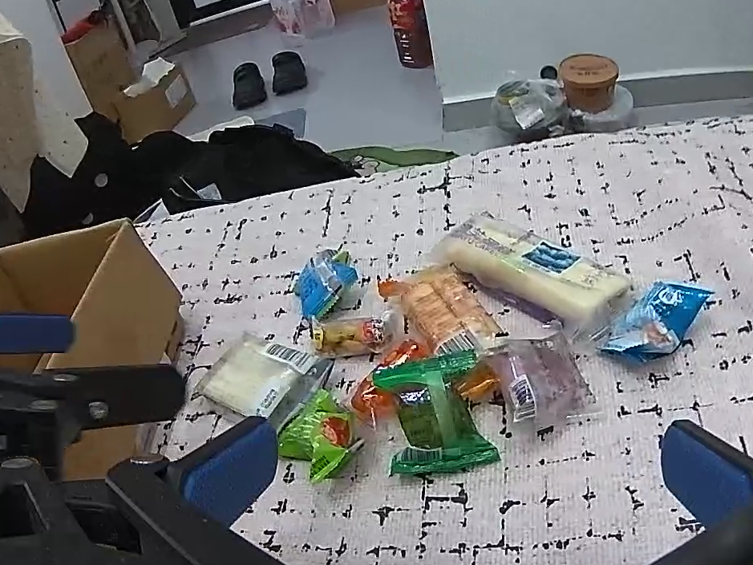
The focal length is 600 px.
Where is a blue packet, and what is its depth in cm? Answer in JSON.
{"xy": [649, 331], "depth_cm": 30.1}
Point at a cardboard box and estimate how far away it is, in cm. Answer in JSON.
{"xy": [159, 99], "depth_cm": 173.6}
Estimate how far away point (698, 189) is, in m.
0.378
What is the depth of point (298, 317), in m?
0.405
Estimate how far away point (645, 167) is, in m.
0.418
